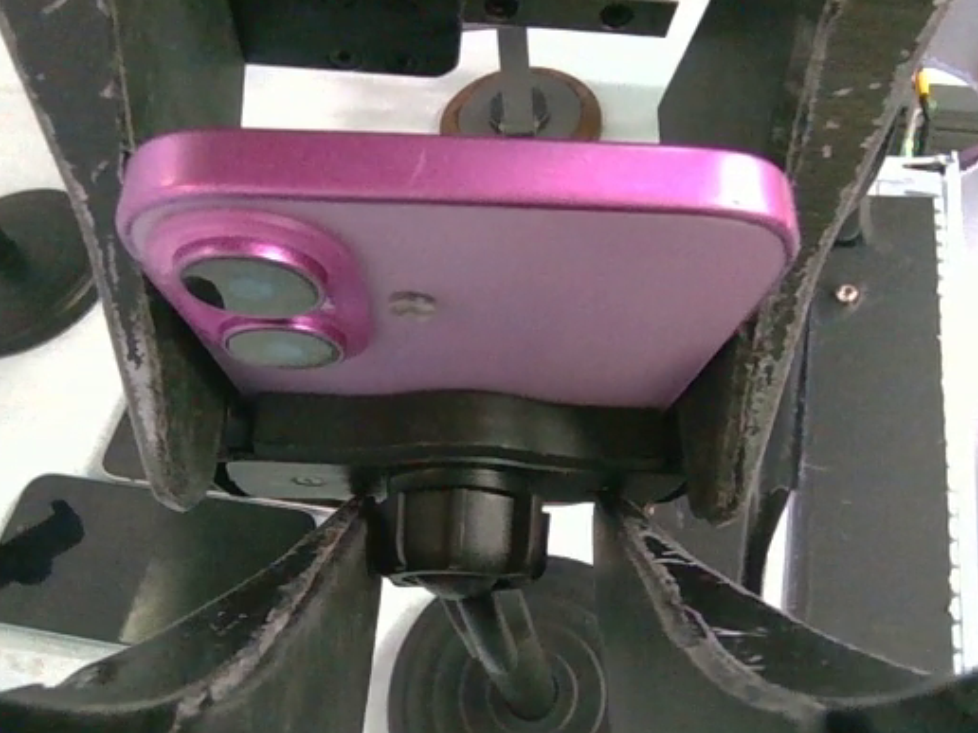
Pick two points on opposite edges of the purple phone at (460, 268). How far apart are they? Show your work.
True span ≈ 6.9 cm
Edge pixels: (135, 256), (775, 280)
Apparent span = √((775 - 135)² + (280 - 256)²) = 640 px
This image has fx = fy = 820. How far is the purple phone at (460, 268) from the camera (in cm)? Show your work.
Distance from the camera = focal length × true span / apparent span = 820 × 6.9 / 640 = 8.8 cm
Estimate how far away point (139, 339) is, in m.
0.099
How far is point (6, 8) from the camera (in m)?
0.082
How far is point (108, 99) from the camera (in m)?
0.087
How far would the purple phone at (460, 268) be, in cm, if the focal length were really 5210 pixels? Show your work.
Distance from the camera = focal length × true span / apparent span = 5210 × 6.9 / 640 = 56.2 cm
